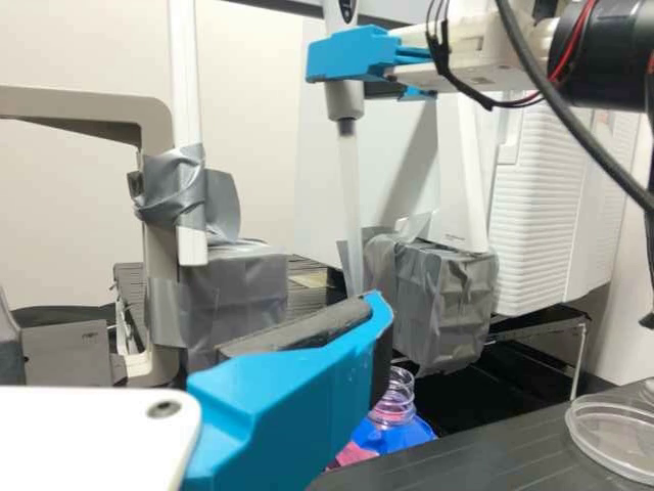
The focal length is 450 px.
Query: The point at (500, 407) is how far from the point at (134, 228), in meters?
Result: Estimated: 0.818 m.
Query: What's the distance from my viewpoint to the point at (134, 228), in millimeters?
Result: Close to 1006 mm.
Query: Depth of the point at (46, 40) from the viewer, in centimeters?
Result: The camera is 83.5 cm from the point at (46, 40).
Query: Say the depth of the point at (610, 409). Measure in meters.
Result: Around 0.365 m.
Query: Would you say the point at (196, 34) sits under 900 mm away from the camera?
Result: yes
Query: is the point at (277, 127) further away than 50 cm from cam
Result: yes
